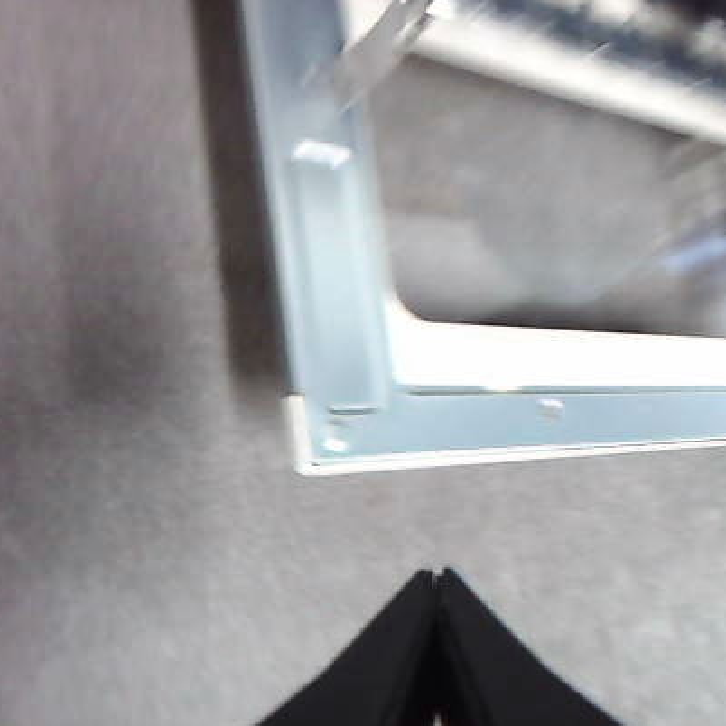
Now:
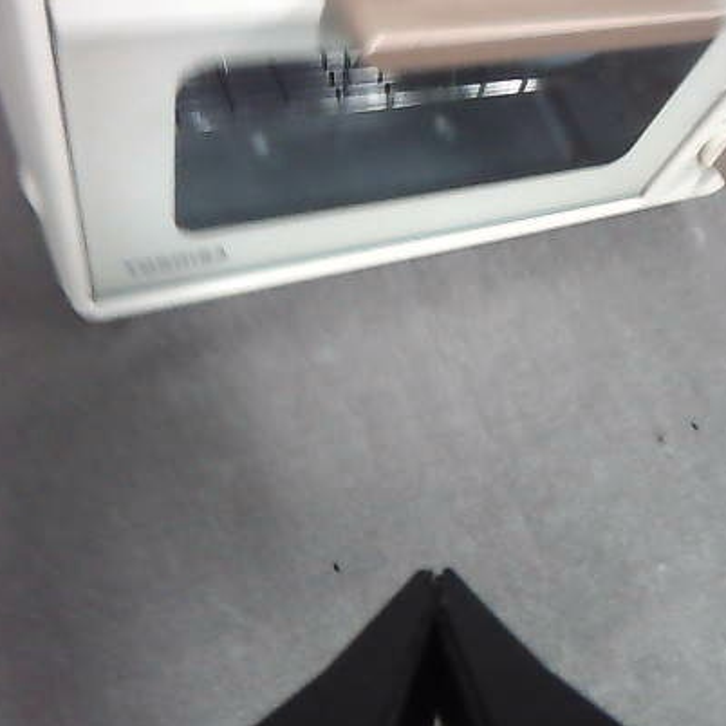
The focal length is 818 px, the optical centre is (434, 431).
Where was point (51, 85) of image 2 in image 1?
out of view
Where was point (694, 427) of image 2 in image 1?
out of view
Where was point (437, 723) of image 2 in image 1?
on the gripper
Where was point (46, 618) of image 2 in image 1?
[30, 326]
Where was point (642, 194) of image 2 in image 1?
out of view
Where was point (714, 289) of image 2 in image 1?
out of view
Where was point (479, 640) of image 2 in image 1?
on the gripper
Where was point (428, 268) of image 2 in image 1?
hidden
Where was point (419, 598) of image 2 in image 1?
on the gripper
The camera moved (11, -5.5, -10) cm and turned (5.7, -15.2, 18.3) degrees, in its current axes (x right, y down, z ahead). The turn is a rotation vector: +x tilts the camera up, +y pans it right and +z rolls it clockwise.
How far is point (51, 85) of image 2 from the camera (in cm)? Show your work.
Same point in image 1: out of view, so can't triangulate
Depth ≈ 23.7 cm
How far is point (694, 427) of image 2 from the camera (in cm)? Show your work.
Same point in image 1: out of view, so can't triangulate
Depth ≈ 45.7 cm
